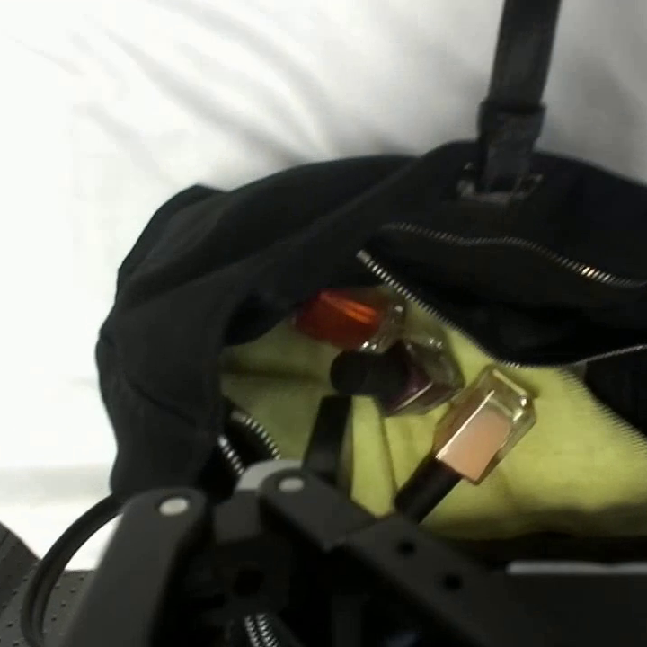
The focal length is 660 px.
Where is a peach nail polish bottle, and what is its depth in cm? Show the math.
Pixel: (482, 436)
Edges: (436, 428), (488, 474)
Size in pixels = sqrt((488 - 436)^2 + (474 - 428)^2) = 69 px
Real size ≈ 3.1 cm
Distance from the camera = focal length * real size / size in pixels = 660 * 3.1 / 69 = 29.7 cm
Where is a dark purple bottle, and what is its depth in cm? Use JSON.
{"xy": [424, 373], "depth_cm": 27.3}
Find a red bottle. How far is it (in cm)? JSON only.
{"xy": [341, 315], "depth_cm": 28.1}
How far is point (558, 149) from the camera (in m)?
0.288
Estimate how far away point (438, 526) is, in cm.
32.3
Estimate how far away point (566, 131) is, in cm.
28.5
